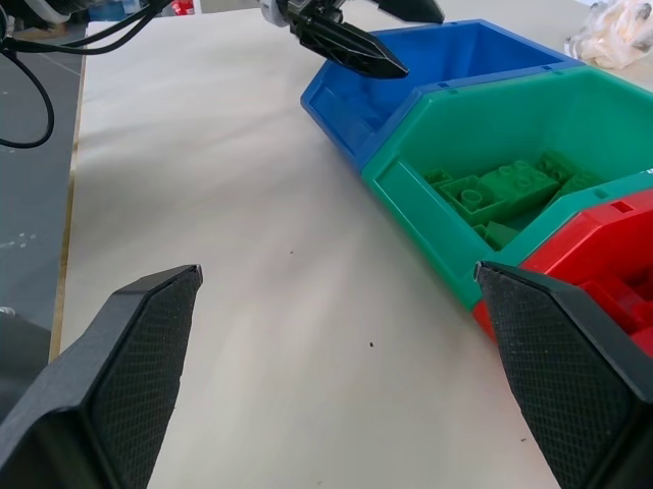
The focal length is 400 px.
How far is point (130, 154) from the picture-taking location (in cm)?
33.5

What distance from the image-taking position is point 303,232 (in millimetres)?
272

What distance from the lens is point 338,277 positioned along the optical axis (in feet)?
0.82

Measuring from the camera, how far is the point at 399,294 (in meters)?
0.24

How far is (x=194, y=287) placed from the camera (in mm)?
100

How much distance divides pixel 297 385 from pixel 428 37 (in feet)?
1.00

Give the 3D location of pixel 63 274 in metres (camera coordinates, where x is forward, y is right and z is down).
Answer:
(0.239, -0.154, 0.018)

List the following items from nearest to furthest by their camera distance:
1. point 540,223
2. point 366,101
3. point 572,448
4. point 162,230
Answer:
point 572,448
point 540,223
point 162,230
point 366,101

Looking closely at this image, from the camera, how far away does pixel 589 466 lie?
0.207 feet

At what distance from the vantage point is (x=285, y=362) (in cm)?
21.2

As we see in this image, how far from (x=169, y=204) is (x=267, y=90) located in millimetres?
194

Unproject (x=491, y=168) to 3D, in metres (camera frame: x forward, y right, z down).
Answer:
(0.298, 0.127, -0.056)

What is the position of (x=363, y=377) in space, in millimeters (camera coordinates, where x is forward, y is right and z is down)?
(207, 22, 69)

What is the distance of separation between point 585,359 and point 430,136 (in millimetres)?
211

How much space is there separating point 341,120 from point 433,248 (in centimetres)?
13.4

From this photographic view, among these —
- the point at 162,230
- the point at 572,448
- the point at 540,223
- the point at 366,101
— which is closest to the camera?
the point at 572,448

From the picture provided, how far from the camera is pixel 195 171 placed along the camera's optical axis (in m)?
0.32

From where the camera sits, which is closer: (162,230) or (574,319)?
(574,319)

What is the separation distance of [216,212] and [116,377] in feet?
0.77

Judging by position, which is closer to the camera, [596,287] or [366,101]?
[596,287]

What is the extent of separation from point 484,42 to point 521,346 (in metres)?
0.35

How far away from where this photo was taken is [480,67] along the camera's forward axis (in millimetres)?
365

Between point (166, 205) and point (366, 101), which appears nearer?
point (166, 205)
